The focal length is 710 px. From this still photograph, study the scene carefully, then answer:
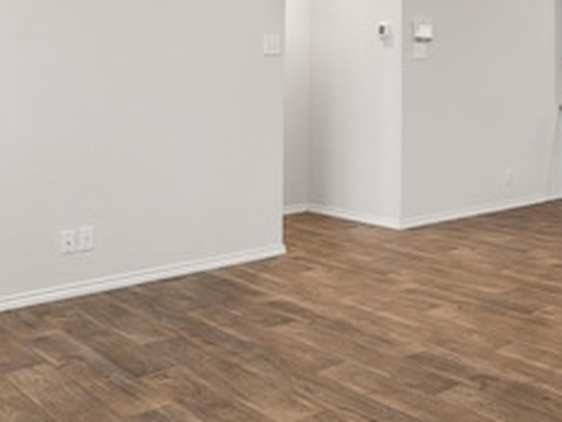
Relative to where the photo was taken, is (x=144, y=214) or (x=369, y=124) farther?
(x=369, y=124)

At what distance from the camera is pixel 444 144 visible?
18.3 feet

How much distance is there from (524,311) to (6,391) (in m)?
2.16

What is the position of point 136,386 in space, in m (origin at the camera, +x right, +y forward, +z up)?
(-0.48, 2.78, -0.61)

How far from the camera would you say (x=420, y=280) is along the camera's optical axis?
13.0ft

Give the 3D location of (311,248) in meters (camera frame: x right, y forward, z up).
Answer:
(0.23, 4.88, -0.23)

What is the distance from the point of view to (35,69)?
3.80 metres

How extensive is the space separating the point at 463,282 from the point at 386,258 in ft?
2.35

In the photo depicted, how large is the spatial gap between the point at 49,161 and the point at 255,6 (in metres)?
1.51

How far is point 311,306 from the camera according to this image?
3601 mm

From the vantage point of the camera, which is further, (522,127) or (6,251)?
(522,127)

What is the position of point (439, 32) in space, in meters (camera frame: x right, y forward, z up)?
(1.27, 5.42, 1.42)

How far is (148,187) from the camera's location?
4226mm

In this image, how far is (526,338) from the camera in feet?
9.82

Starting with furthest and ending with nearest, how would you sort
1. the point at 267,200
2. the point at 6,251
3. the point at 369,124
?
the point at 369,124
the point at 267,200
the point at 6,251

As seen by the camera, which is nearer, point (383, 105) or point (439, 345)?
point (439, 345)

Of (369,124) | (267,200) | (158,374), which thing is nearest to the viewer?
(158,374)

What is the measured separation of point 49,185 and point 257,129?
1251 millimetres

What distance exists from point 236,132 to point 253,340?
1674 millimetres

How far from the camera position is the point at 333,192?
19.8 ft

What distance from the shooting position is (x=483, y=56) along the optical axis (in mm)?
5745

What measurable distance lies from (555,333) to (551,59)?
406cm

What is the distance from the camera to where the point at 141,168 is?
13.7 feet
